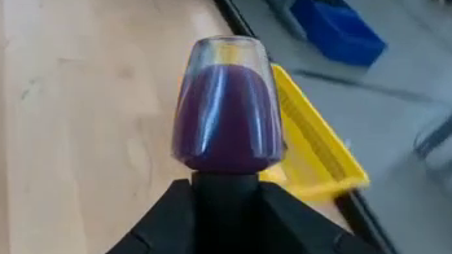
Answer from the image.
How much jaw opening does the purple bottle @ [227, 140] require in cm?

2.3 cm.

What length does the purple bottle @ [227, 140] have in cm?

3.2 cm.

